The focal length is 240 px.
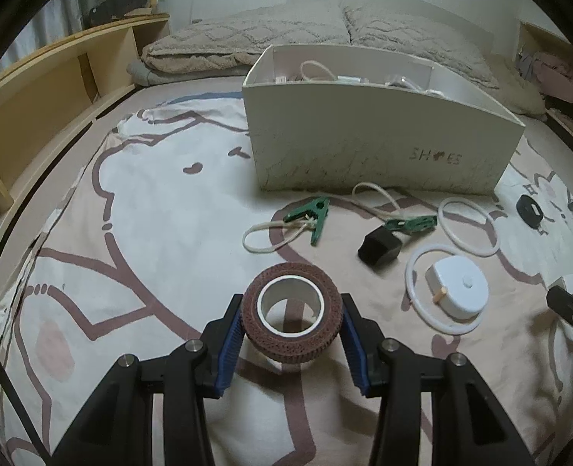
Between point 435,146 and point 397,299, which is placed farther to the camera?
point 435,146

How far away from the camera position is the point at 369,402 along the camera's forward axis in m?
0.105

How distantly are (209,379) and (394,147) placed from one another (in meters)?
0.216

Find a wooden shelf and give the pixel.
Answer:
[61, 91]

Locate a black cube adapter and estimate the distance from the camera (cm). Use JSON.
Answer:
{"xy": [378, 248], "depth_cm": 15.6}

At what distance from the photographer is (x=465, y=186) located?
0.704ft

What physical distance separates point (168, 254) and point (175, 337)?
74mm

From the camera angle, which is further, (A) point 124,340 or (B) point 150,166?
(B) point 150,166

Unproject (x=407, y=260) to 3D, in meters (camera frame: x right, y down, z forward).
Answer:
(0.097, 0.021, 0.170)

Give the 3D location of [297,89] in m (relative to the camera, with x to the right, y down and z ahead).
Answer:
(0.008, -0.108, 0.155)

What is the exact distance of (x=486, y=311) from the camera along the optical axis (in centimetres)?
13.1

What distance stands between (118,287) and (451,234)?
0.297 metres

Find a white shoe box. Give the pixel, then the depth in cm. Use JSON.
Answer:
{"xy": [369, 138], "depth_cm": 18.6}

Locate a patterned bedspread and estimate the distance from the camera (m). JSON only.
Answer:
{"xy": [137, 207], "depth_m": 0.218}

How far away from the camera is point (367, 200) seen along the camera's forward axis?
22.0 cm

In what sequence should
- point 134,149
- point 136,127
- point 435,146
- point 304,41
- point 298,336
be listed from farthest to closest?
1. point 304,41
2. point 136,127
3. point 134,149
4. point 435,146
5. point 298,336

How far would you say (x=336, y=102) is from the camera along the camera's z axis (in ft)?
0.530

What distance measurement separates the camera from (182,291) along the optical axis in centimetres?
16.0

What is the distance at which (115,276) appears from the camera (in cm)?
16.3

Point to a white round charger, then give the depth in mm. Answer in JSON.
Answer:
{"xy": [457, 291], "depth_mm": 134}

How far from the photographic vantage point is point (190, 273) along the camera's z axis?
171 mm

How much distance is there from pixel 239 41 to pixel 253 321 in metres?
0.804

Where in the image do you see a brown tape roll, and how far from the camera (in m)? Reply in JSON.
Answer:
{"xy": [292, 336], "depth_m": 0.088}
